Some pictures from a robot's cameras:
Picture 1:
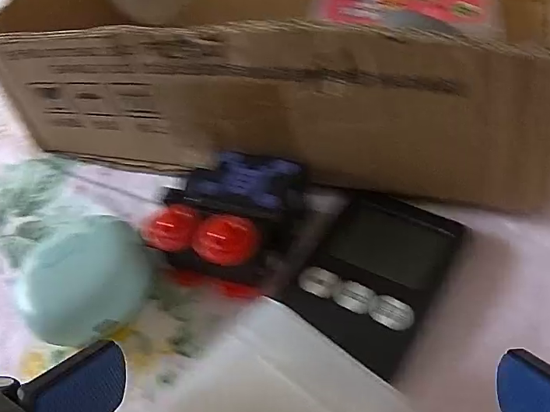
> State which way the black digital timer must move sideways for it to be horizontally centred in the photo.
Left
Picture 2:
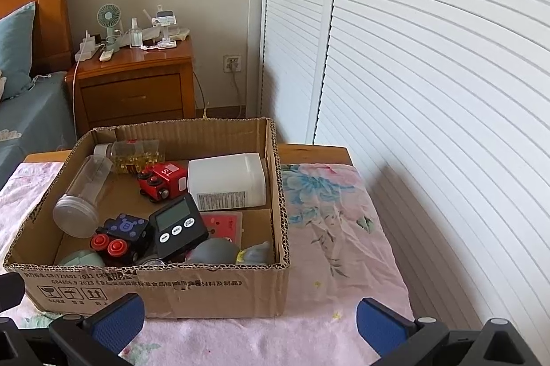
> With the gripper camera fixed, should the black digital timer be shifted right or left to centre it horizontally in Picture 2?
Right
